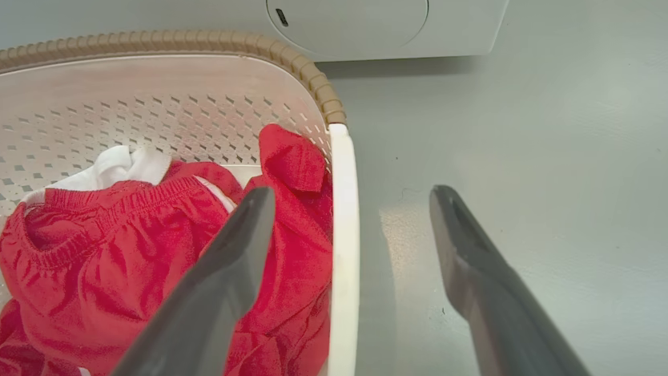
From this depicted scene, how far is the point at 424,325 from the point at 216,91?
20.7cm

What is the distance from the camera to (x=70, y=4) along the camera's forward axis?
29.6cm

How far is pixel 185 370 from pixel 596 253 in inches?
11.49

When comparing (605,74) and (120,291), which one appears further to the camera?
(605,74)

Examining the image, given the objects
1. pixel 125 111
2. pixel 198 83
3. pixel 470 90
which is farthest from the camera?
pixel 470 90

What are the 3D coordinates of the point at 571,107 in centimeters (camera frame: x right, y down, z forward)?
(19.1, -6.5, 30.4)

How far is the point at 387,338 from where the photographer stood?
277mm

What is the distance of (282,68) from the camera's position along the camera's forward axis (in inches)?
7.70

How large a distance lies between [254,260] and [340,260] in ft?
0.17

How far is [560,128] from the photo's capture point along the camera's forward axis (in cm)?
30.0

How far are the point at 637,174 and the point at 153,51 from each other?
1.101ft

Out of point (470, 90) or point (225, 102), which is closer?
point (225, 102)

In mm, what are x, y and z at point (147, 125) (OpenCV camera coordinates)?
(-129, -43, 286)

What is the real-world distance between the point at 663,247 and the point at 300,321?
0.840 ft

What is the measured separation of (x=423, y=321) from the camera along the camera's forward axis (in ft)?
0.91

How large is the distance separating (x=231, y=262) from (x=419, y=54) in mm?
285

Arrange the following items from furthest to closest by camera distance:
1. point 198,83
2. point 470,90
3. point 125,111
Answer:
point 470,90
point 125,111
point 198,83

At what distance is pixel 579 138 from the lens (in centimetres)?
29.5

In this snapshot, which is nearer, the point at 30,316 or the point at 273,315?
the point at 273,315

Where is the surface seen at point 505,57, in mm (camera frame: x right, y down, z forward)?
(147, -112, 329)

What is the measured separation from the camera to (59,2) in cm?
29.4

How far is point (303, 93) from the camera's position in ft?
0.62

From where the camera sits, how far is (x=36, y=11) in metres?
0.31
